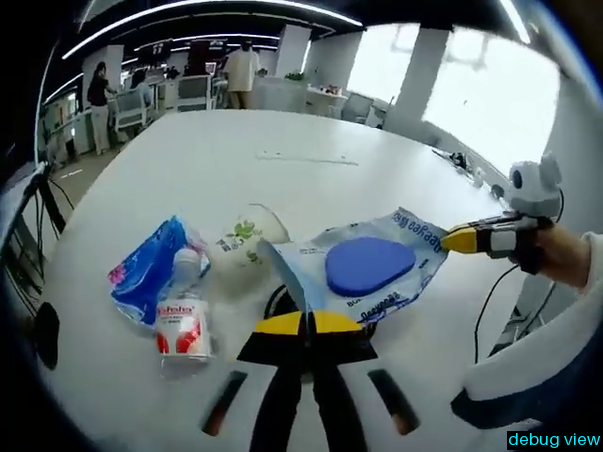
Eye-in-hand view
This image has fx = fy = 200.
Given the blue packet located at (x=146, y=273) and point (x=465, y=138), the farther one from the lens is point (x=465, y=138).
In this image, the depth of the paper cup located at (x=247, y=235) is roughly 0.194 m.
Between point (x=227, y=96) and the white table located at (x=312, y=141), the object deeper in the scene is point (x=227, y=96).
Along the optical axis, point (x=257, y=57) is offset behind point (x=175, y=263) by 1.741 m.
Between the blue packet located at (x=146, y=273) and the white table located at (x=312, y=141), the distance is 0.595 m.
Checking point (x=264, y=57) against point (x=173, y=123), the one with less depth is point (x=173, y=123).
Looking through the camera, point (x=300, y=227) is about 0.306 m away.
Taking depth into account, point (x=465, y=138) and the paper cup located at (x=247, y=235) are 2.727 m apart.
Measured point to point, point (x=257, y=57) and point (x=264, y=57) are 3.495 m apart.
